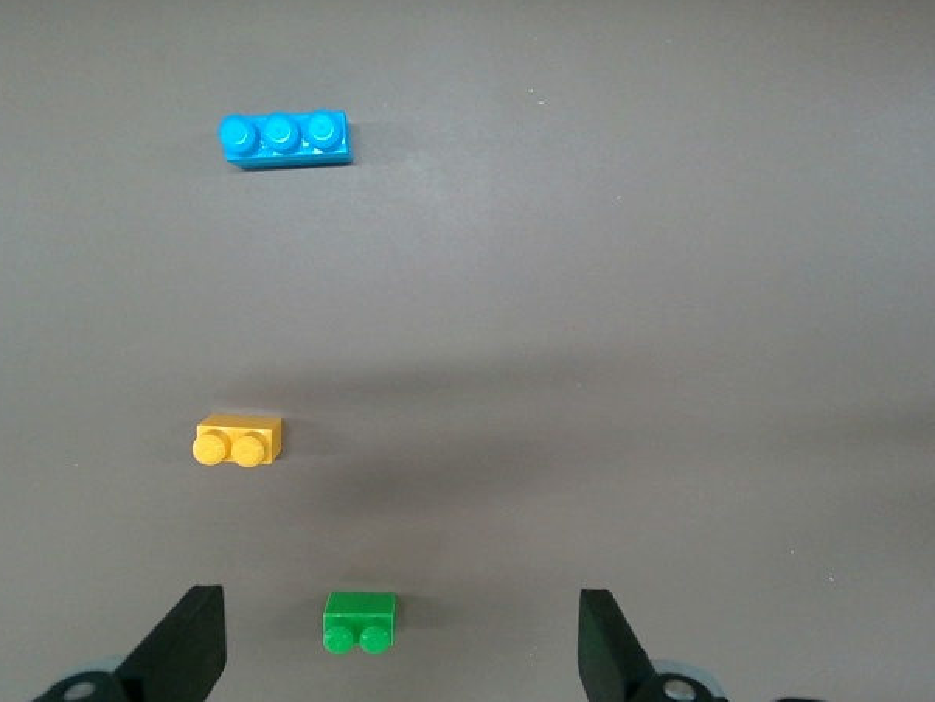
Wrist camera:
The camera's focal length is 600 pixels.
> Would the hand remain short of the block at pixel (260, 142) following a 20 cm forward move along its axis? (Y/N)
Y
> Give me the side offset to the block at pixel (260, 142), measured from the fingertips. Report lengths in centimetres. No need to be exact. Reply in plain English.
Should be 13 cm left.
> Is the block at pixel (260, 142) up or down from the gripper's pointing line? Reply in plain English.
Move the gripper up.
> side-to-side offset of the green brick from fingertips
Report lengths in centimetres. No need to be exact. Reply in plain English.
Approximately 7 cm left.
